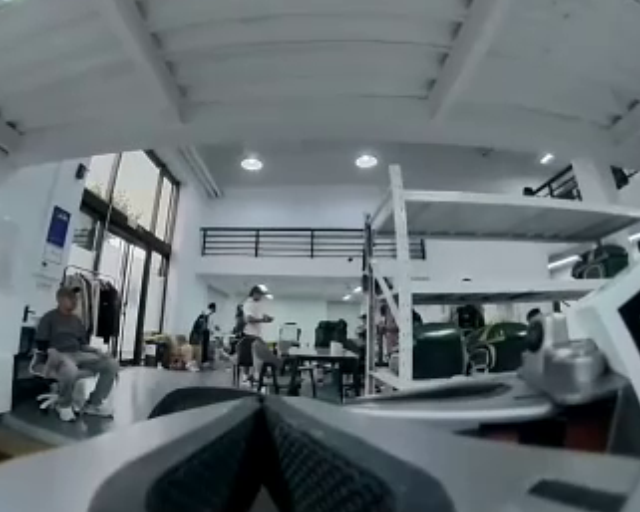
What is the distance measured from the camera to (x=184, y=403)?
56.8cm

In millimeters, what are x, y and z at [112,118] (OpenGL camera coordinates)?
(-1735, 1209, -2050)

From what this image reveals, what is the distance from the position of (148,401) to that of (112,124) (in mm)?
2993

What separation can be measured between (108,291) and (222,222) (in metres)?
2.489

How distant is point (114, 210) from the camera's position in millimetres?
4080

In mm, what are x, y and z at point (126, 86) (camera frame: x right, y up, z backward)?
(-1393, 1293, -1762)

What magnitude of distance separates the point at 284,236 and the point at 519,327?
14.560ft

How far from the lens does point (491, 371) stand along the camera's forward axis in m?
1.433

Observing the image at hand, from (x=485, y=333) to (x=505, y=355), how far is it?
15.5cm

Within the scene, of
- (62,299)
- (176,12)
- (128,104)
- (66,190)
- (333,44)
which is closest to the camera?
(176,12)

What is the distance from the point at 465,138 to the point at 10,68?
139.87 inches

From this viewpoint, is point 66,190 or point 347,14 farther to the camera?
point 66,190

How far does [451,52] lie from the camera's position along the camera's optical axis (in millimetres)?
1713

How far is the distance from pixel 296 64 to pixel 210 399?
2046mm

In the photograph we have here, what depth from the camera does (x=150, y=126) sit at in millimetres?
2054

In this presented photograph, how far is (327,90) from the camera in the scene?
2102mm

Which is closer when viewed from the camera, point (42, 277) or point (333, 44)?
point (333, 44)

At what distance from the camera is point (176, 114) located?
1933 millimetres

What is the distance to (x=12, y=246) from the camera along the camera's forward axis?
1858mm

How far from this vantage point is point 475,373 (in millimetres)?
1417

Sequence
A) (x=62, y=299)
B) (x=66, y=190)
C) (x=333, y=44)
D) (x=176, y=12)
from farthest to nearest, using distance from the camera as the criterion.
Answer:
(x=66, y=190), (x=62, y=299), (x=333, y=44), (x=176, y=12)

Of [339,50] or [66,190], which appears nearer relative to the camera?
[339,50]

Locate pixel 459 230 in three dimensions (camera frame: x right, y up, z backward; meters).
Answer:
(0.918, 0.165, -1.959)
